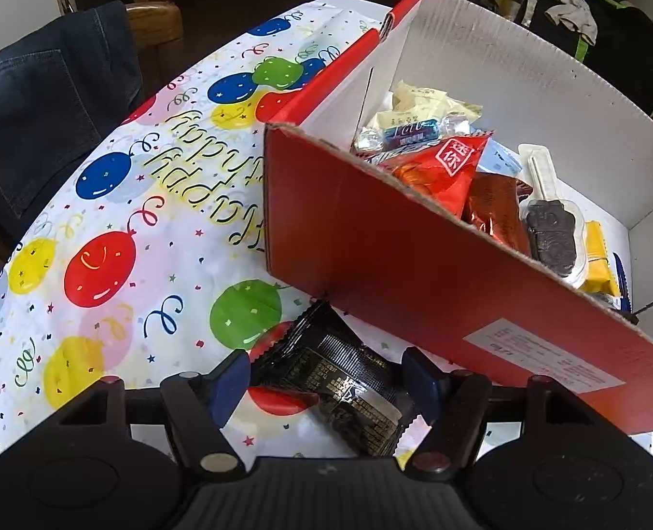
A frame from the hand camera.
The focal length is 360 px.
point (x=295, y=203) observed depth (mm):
128
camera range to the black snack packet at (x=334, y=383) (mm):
155
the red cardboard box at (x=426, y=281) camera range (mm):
128
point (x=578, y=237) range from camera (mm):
193
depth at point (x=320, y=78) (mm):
120
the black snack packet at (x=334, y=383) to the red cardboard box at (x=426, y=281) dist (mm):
63
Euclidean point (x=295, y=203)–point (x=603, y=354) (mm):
135
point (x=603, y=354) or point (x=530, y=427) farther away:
point (x=603, y=354)
